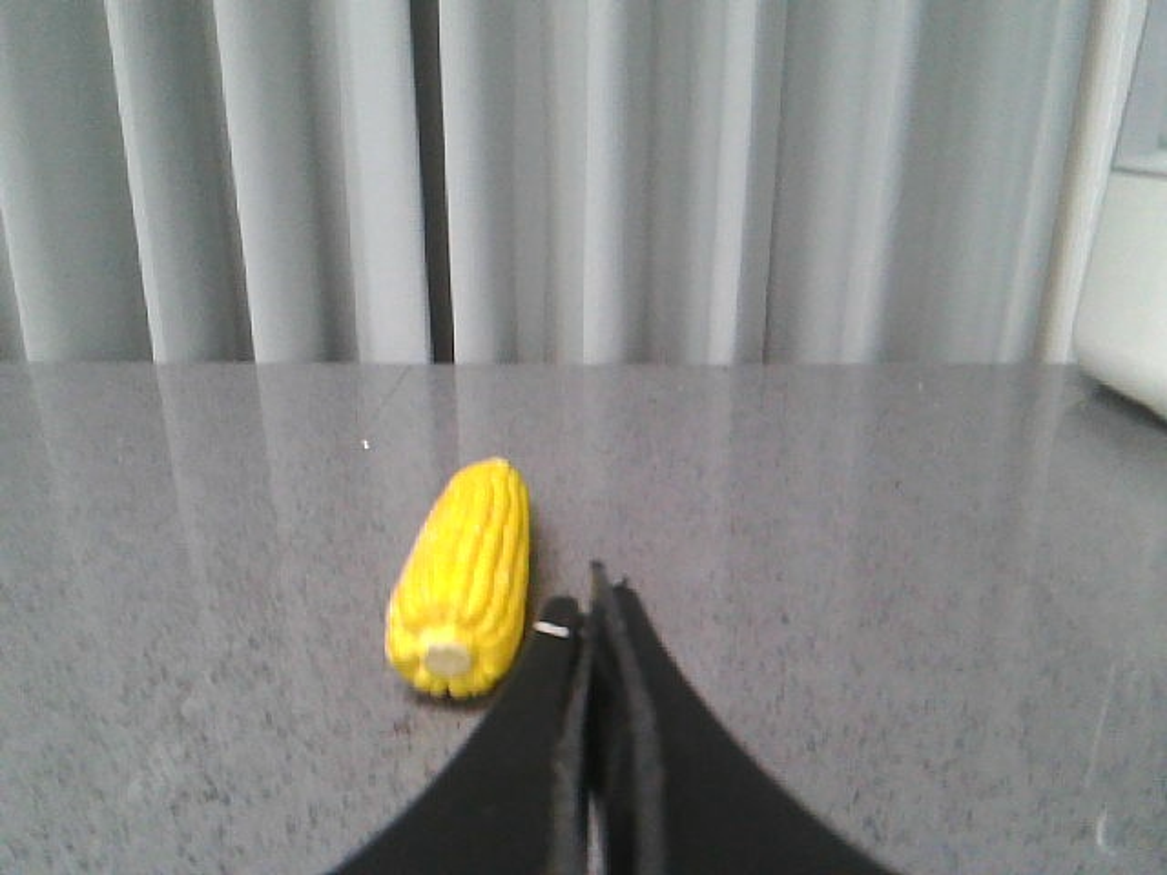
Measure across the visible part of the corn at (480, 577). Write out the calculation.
Real size ~ 4.9 cm
Endpoints: (401, 571), (526, 581)
Size in the image = sqrt((526 - 401)**2 + (581 - 571)**2) = 125 px
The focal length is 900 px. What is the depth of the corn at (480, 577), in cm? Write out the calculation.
Depth = focal length * real size / size in the image = 900 * 4.9 / 125 = 35.3 cm
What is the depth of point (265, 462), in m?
0.564
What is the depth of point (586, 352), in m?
0.772
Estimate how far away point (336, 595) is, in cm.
40.7
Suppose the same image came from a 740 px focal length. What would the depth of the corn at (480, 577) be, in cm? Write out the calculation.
Depth = focal length * real size / size in the image = 740 * 4.9 / 125 = 29.0 cm
